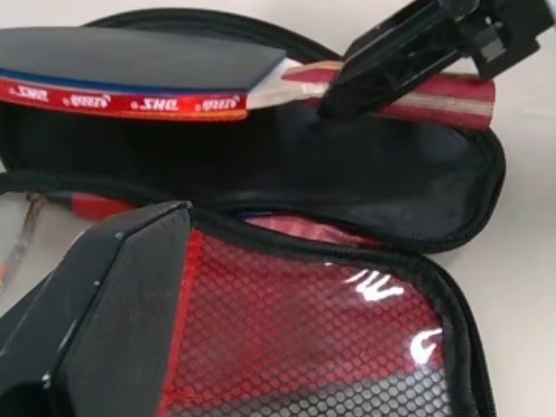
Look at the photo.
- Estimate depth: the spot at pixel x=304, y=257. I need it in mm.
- Approximately 256 mm.
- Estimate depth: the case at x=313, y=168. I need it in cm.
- About 29.6 cm from the camera.
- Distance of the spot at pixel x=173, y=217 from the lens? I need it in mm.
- It's 98 mm away.
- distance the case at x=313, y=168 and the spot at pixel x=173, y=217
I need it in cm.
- My estimate is 20.1 cm.
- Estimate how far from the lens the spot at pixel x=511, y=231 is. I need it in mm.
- It's 275 mm away.
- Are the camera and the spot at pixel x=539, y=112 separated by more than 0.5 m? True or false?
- false
